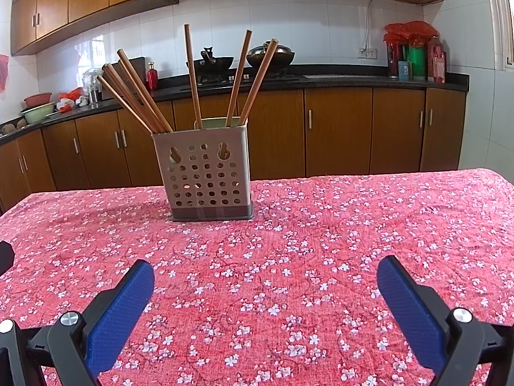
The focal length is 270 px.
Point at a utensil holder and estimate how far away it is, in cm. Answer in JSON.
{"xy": [207, 185], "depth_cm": 38.9}
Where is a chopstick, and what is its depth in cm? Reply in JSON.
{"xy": [234, 93], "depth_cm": 32.1}
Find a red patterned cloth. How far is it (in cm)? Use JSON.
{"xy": [265, 349], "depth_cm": 20.3}
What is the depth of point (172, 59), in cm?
189.4
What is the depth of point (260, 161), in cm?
163.2
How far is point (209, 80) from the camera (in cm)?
166.5
